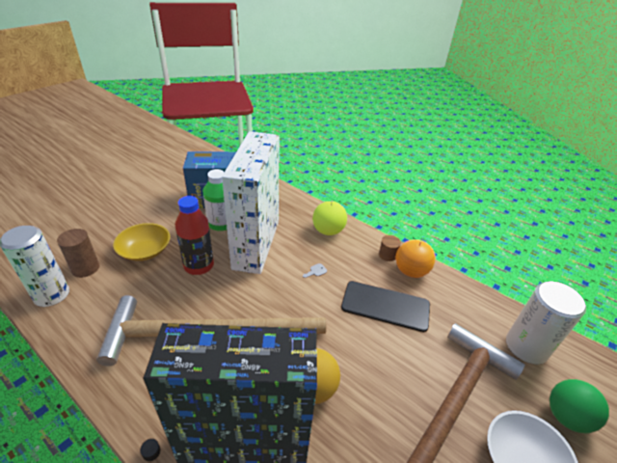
Which is nearer in depth, the hammer located at (151, 328) or the point at (10, 196)? Format: JSON
Answer: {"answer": "hammer located at (151, 328)"}
Which is nearer in depth, the point at (416, 244) or the point at (465, 220)? Format: JSON
Answer: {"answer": "point at (416, 244)"}
Which is nearer in depth, the point at (428, 263) or the point at (497, 351)? Format: JSON
Answer: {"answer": "point at (497, 351)"}
Which is nearer in depth, the point at (258, 410) or the box located at (252, 201)? Format: JSON
Answer: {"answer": "point at (258, 410)"}
How far away does the point at (533, 437) sit from the point where this was shot (m)? Format: JSON
Answer: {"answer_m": 0.520}
